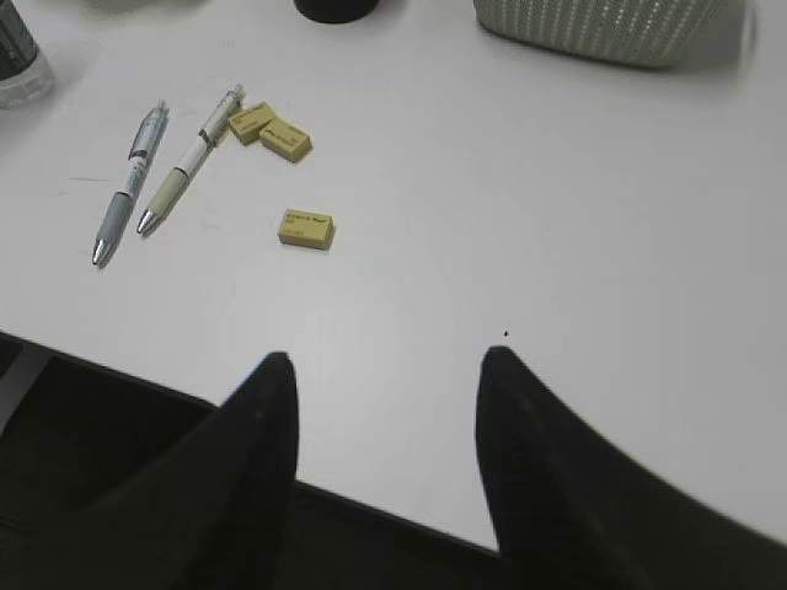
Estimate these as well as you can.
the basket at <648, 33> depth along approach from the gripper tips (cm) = 35.2
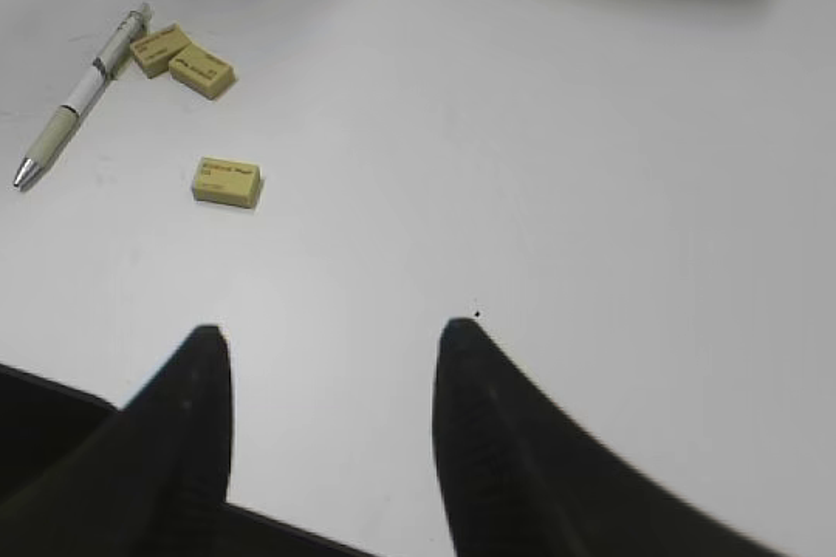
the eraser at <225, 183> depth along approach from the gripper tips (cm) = 25.1
